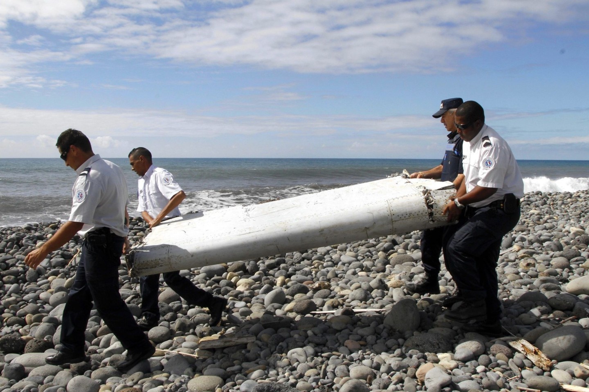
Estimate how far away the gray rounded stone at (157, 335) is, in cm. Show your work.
Edges: (147, 334), (171, 334)
Real size ≈ 23.4 cm
Size in the image = 171 − 147 = 24 px
Focal length ≈ 450 px
Distance from the camera = focal length × real size / size in the image = 450 × 23.4 / 24 = 438.8 cm
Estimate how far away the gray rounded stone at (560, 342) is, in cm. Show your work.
Edges: (540, 350), (584, 332)
Real size ≈ 36.6 cm
Size in the image = √((584 − 540)² + (350 − 332)²) = 48 px
Distance from the camera = focal length × real size / size in the image = 450 × 36.6 / 48 = 343.1 cm
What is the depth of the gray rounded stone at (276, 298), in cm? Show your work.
Edges: (264, 297), (285, 297)
Real size ≈ 24.9 cm
Size in the image = 285 − 264 = 21 px
Distance from the camera = focal length × real size / size in the image = 450 × 24.9 / 21 = 533.6 cm
